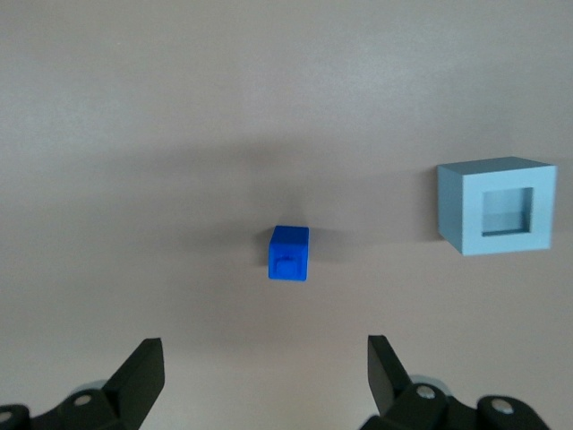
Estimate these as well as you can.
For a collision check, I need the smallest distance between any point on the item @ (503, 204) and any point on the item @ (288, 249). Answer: 16.0 cm
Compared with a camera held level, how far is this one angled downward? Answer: 73 degrees
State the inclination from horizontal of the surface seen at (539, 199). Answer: 2 degrees
